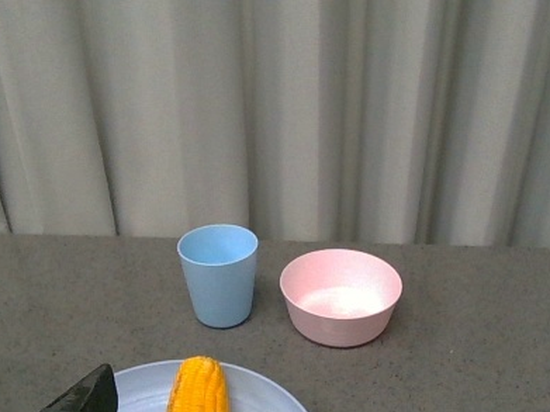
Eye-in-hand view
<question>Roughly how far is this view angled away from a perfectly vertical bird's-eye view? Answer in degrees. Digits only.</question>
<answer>64</answer>
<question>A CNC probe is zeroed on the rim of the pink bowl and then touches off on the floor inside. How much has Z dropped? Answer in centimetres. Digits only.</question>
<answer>4</answer>
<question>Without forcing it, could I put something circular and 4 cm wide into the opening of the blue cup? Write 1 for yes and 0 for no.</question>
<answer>1</answer>
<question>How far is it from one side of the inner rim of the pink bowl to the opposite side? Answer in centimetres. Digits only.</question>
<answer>11</answer>
